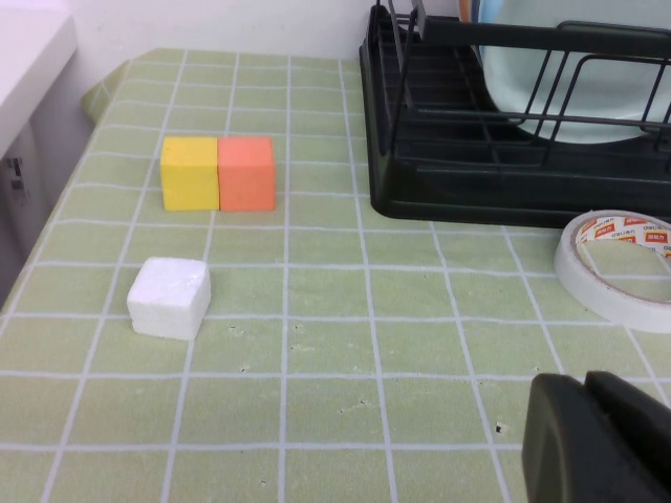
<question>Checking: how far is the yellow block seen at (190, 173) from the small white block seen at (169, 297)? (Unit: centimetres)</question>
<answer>Approximately 11.5cm.</answer>
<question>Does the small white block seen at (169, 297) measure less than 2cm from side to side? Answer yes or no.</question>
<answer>no</answer>
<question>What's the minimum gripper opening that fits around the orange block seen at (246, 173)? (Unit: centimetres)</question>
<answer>Just about 3.7cm.</answer>
